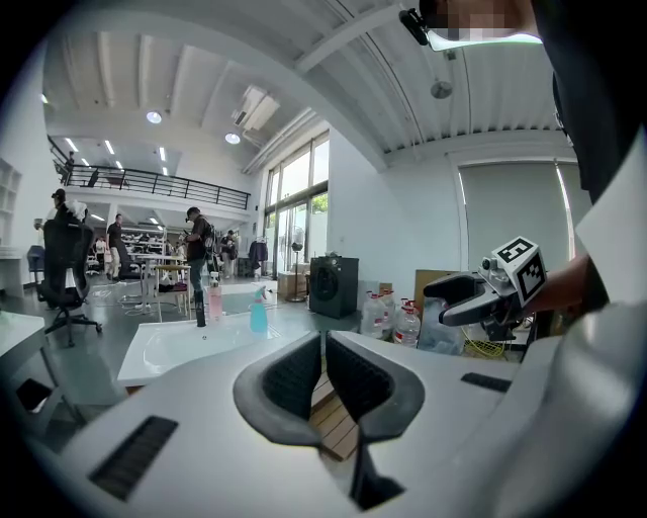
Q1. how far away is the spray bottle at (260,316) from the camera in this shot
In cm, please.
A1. around 68.2 cm

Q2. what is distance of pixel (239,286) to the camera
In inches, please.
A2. around 152.7 in

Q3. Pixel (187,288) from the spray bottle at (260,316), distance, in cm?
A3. around 152.1 cm

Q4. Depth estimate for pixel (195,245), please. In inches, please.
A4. around 76.4 in

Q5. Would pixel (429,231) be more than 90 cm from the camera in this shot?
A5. yes

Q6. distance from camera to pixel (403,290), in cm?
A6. around 235.7 cm

